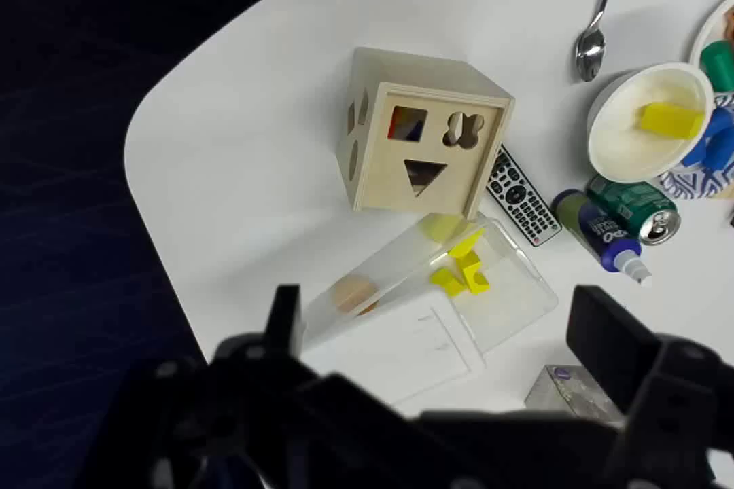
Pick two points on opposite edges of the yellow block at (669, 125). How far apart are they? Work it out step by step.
Actual size ≈ 4.0 cm
Opposite edges: (667, 137), (675, 104)
Size in pixels = sqrt((675 - 667)^2 + (137 - 104)^2) = 34 px
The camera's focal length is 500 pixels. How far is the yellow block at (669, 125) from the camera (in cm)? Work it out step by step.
Distance = focal length * actual size / size in pixels = 500 * 4.0 / 34 = 58.8 cm
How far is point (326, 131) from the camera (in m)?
0.627
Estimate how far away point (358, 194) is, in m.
0.528
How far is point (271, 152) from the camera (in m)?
0.636
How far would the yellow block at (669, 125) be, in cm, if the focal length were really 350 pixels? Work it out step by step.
Distance = focal length * actual size / size in pixels = 350 * 4.0 / 34 = 41.2 cm
